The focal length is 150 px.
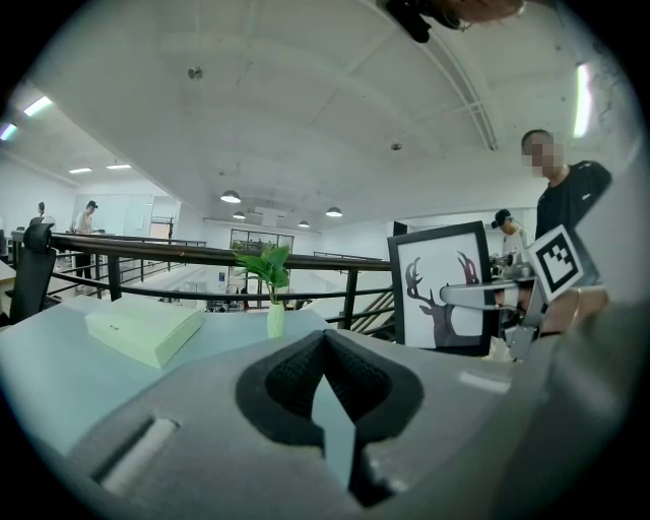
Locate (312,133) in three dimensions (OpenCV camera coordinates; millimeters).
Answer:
(-242, -2697, 2788)

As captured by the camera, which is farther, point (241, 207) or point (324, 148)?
point (241, 207)

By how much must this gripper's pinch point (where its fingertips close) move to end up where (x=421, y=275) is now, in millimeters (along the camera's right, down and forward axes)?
(146, -26, 106)

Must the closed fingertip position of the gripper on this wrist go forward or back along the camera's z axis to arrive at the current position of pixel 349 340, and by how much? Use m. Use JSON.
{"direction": "back", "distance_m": 0.023}

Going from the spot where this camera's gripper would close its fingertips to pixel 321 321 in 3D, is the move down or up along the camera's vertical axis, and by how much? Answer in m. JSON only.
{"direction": "down", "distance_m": 0.220}

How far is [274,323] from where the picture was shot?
434 millimetres

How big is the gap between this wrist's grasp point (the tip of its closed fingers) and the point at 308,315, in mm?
614

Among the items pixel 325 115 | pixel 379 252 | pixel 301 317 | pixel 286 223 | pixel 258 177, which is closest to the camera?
pixel 301 317

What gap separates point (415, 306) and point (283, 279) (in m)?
0.33

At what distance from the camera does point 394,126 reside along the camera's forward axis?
232.0cm

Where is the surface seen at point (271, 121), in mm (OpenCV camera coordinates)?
(-1032, -2730, 2378)

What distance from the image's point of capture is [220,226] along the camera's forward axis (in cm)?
565.6

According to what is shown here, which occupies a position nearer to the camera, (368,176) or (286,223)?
(368,176)

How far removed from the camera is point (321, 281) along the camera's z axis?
6120mm

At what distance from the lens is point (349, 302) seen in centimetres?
101.5

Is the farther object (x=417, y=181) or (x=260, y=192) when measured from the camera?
(x=260, y=192)

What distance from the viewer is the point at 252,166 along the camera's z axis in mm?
3679

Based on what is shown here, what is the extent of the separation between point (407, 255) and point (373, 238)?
5.35m

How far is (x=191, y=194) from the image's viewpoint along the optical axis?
13.196 feet

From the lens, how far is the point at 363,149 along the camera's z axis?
10.523 feet

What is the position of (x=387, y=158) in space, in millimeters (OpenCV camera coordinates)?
(1638, -2548, 3382)

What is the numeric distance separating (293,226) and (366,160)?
433.4 cm

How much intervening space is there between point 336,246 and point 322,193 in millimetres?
2233

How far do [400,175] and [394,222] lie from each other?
5.286ft

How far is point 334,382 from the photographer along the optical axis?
9.3cm

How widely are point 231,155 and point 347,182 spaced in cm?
346.6

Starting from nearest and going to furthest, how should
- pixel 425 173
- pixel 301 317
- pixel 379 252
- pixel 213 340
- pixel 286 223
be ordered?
pixel 213 340, pixel 301 317, pixel 425 173, pixel 379 252, pixel 286 223
